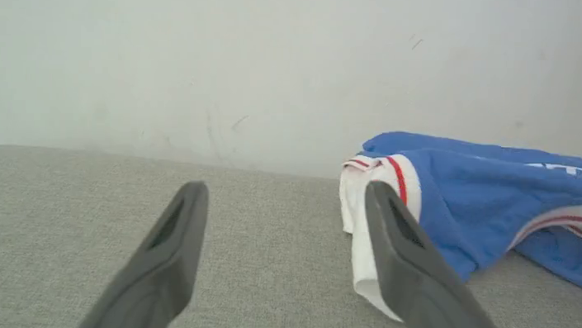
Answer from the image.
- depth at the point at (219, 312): 0.242 m.
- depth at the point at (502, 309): 0.263 m.
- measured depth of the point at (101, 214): 0.316 m.
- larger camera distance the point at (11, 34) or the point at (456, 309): The point at (11, 34).
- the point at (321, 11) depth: 0.450 m.
